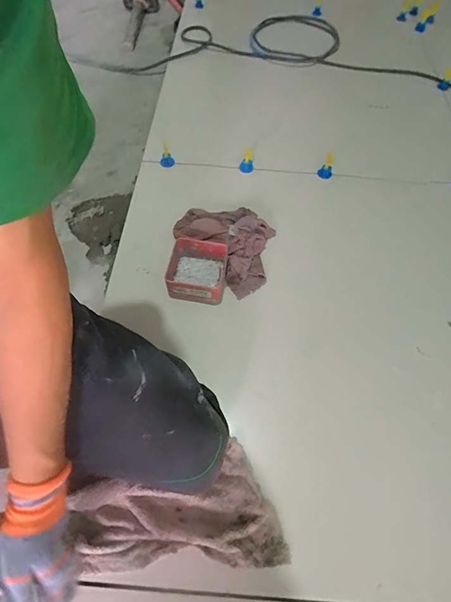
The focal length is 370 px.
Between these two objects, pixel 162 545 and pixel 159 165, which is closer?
pixel 162 545

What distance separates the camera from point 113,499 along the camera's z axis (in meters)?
0.502

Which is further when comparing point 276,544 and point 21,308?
point 276,544

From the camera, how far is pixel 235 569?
18.65 inches

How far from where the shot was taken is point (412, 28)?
972 millimetres

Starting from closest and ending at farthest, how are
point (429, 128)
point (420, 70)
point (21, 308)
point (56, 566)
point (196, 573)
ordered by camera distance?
point (21, 308) < point (56, 566) < point (196, 573) < point (420, 70) < point (429, 128)

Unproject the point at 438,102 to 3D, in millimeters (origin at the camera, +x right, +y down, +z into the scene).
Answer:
(521, -485, 899)

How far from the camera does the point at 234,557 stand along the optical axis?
47.8 centimetres

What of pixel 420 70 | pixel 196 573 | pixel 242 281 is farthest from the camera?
pixel 420 70

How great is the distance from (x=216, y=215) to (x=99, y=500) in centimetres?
53.1

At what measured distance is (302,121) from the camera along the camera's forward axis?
1038 mm

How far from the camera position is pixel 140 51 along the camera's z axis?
1135 millimetres

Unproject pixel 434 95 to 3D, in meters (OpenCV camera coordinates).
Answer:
(0.504, -0.495, 0.883)

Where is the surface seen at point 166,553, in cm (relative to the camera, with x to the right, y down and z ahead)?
(-7.6, 32.3, 46.9)

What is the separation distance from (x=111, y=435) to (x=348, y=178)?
0.684 metres

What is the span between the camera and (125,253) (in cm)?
73.0

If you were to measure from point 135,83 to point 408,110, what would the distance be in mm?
716

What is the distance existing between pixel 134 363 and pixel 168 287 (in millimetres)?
229

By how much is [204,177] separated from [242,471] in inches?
23.78

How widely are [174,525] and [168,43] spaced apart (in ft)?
4.262

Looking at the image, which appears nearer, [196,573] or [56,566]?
[56,566]

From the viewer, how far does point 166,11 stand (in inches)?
46.14

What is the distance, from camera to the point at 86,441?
15.78 inches
